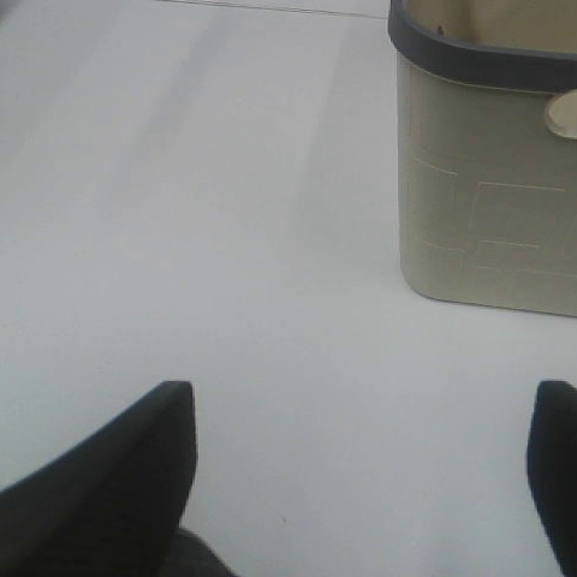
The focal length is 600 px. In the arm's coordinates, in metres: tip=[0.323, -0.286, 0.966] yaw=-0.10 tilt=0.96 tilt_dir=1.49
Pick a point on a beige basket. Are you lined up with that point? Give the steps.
Beige basket: at (554, 230)
Where the gripper would land if lowered vertically: below the picture
Gap right in the picture ≈ 0.113 m
Gap up in the picture ≈ 0.169 m
Picture right, in the arm's axes = (cos(yaw), sin(yaw)) = (cos(-0.10), sin(-0.10)) = (0.995, -0.100)
Picture up, in the arm's axes = (-sin(yaw), cos(yaw)) = (0.100, 0.995)
Move = gap right × picture right + gap up × picture up = 0.113 × (0.995, -0.100) + 0.169 × (0.100, 0.995) = (0.129, 0.157) m
New position = tip + move = (0.323, -0.286) + (0.129, 0.157) = (0.452, -0.129) m
Distance to move = √(0.129² + 0.157²) = 0.203 m
Lined up (within 0.02 m)? 0.203 ≥ 0.02, so no
